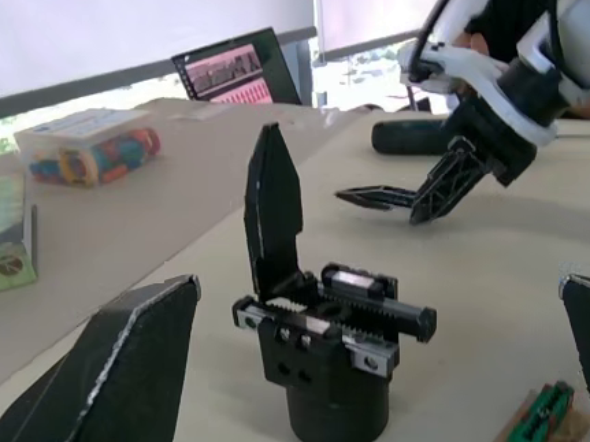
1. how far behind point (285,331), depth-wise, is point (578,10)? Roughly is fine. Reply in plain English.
10 cm.
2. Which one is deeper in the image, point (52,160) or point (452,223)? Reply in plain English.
My answer is point (52,160).
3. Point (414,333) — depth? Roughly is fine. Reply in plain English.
About 20 cm from the camera.
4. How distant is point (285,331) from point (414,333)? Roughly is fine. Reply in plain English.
That's roughly 5 cm.
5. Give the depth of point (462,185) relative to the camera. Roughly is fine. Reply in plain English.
Maybe 39 cm.
